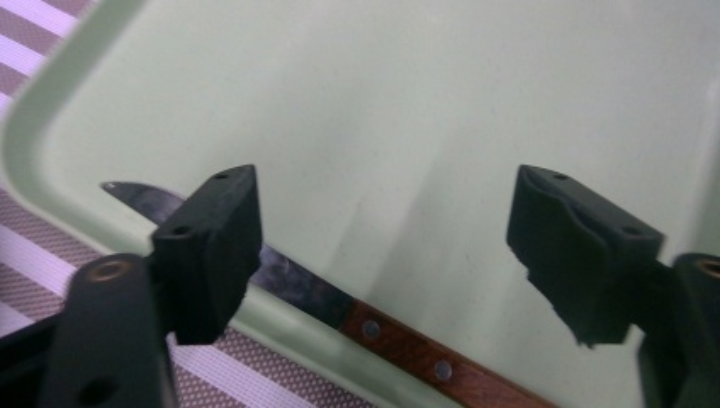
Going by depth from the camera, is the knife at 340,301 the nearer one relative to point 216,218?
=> No
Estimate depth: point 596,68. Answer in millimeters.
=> ~167 mm
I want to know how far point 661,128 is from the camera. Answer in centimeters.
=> ~16.1 cm
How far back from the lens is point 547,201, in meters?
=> ~0.090 m
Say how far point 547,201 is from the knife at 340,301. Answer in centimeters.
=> ~7.9 cm
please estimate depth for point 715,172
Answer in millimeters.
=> ~154 mm
